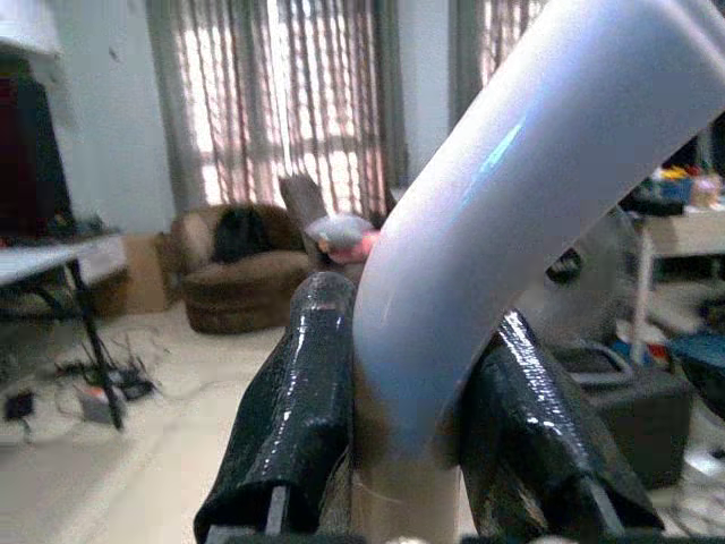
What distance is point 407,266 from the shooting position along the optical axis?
0.064m

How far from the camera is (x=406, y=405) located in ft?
0.226

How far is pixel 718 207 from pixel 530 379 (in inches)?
60.19

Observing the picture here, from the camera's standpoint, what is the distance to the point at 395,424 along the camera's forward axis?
7.1 centimetres

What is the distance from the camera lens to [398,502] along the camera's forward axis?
79 mm

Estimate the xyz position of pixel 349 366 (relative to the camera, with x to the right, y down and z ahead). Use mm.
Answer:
(-2, 15, 70)

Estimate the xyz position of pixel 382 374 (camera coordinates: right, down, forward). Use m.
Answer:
(0.003, 0.016, 0.069)

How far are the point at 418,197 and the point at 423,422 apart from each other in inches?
1.33

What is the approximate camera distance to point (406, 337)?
65 mm

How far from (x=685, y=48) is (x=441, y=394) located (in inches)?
2.78

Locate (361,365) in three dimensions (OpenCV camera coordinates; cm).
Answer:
(0.0, 1.5, 7.2)

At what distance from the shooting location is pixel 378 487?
7.8 centimetres

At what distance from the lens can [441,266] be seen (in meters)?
0.062

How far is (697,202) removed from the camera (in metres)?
1.247

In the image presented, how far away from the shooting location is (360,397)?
2.89 inches
